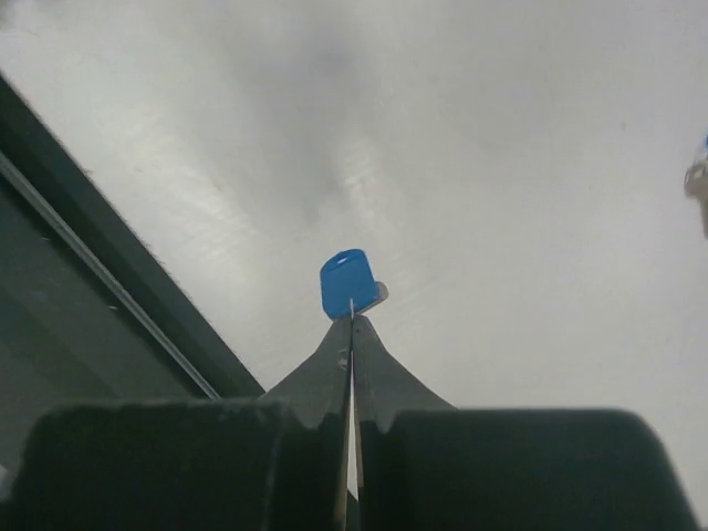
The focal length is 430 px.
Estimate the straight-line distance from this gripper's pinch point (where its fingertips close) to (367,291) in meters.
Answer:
0.016

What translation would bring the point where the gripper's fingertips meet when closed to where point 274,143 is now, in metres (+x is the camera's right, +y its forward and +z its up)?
(-0.039, 0.067, 0.082)

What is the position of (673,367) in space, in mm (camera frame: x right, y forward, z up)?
(237, 319, -72)

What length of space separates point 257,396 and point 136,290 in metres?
0.101

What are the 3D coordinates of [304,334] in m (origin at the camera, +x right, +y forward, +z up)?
(-0.031, 0.266, -0.039)

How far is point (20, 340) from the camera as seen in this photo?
0.241 m

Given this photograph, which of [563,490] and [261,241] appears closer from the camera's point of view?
[563,490]

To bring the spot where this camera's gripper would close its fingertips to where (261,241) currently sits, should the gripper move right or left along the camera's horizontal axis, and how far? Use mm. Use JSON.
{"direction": "left", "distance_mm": 50}

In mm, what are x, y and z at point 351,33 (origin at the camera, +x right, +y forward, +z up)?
(-2, 200, 111)

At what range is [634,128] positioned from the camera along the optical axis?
237 mm

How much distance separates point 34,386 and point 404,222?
0.238 meters

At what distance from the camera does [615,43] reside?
0.217 meters

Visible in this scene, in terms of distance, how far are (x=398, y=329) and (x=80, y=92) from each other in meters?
0.209

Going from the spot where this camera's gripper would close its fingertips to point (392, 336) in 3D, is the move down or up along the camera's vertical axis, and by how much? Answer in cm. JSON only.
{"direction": "down", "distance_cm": 2.4}

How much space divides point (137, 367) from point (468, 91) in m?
0.244

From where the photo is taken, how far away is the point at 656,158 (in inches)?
9.69

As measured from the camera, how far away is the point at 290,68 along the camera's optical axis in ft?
0.666

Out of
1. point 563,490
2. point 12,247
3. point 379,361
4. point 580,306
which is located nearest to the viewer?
point 563,490

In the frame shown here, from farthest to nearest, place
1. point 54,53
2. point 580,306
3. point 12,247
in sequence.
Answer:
point 580,306 > point 12,247 > point 54,53

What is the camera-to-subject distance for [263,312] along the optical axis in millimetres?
256

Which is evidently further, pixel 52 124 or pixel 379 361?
pixel 52 124

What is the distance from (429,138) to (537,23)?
7.3cm

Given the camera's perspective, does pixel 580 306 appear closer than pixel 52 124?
No

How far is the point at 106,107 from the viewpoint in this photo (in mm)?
201

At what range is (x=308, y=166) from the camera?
0.224 metres

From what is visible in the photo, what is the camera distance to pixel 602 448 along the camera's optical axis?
0.031m

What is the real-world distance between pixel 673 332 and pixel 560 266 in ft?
0.375
